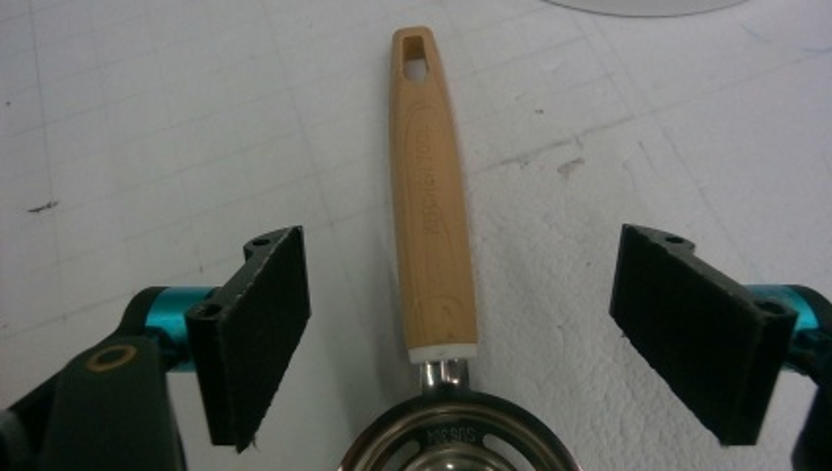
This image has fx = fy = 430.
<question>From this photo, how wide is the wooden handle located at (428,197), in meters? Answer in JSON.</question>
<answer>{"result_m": 0.022}</answer>
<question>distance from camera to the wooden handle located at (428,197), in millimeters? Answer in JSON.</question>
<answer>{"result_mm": 130}</answer>
